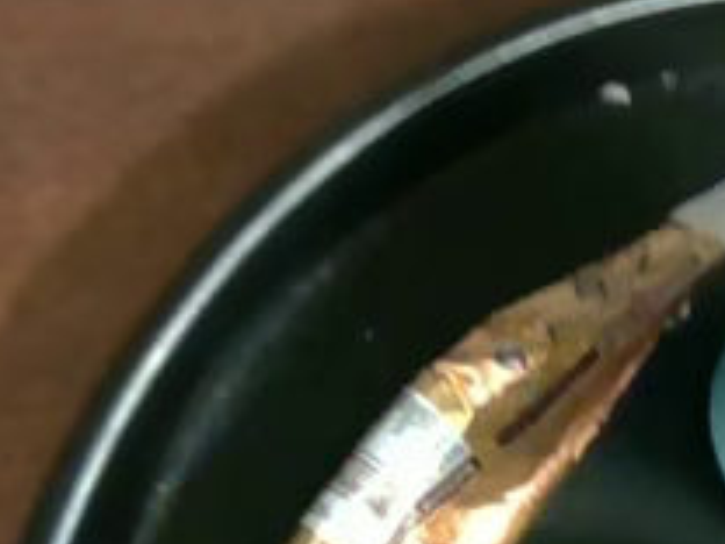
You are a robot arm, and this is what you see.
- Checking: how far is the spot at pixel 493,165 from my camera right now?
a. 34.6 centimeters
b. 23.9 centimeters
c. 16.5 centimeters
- b. 23.9 centimeters
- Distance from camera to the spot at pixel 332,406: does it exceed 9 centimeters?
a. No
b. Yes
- b. Yes
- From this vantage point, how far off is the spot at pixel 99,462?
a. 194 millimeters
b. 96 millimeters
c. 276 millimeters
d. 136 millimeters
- a. 194 millimeters
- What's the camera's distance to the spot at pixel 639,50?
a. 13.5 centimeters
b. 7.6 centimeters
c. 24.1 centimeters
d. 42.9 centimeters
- c. 24.1 centimeters
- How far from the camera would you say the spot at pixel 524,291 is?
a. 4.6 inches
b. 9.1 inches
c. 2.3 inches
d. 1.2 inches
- b. 9.1 inches
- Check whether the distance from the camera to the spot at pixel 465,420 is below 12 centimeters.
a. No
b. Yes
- a. No
